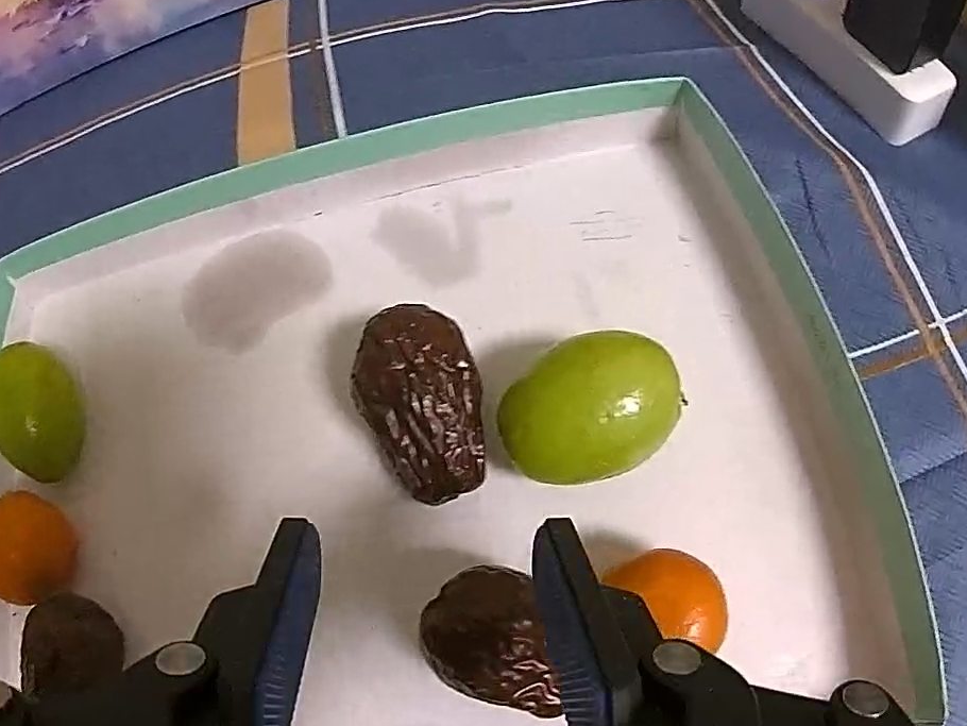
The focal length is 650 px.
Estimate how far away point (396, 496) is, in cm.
19.3
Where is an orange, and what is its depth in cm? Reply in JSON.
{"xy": [680, 591], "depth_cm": 13.9}
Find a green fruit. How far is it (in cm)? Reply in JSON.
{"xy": [597, 403], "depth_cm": 15.9}
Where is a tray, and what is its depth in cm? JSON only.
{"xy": [208, 313], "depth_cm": 23.5}
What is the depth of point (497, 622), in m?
0.146
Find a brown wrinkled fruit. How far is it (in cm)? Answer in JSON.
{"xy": [414, 374], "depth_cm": 17.6}
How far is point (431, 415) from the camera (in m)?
0.175
